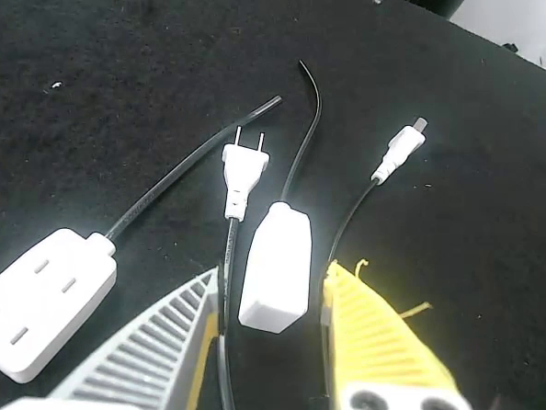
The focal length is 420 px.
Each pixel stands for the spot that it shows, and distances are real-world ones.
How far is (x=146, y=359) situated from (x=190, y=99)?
0.178m

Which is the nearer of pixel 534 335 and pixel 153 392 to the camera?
pixel 153 392

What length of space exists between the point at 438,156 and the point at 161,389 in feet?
0.823

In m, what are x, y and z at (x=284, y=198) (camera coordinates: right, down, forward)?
(0.006, -0.004, 0.224)

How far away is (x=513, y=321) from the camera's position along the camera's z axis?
0.235 metres

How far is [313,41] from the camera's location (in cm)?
30.0

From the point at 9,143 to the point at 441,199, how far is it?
0.240m

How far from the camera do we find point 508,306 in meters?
0.239

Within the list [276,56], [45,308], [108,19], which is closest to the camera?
[45,308]

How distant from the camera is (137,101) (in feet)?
0.739

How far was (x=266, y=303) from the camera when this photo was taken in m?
0.166

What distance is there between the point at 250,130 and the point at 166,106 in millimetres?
49

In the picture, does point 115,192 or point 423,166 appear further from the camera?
point 423,166

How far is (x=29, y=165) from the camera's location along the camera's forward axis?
190 millimetres

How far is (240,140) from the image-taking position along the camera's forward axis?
0.768ft

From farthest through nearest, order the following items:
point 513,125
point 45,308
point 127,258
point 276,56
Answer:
1. point 513,125
2. point 276,56
3. point 127,258
4. point 45,308

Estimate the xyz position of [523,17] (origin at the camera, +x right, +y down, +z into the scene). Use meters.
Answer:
(0.588, -0.439, 0.990)

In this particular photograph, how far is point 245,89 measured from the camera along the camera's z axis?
255mm

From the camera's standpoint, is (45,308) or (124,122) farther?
(124,122)

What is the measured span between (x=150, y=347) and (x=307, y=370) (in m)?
0.112

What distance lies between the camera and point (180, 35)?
25.9 cm

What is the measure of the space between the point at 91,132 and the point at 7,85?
4.8 cm

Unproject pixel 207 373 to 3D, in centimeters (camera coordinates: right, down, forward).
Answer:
(-2.7, 6.9, 17.2)
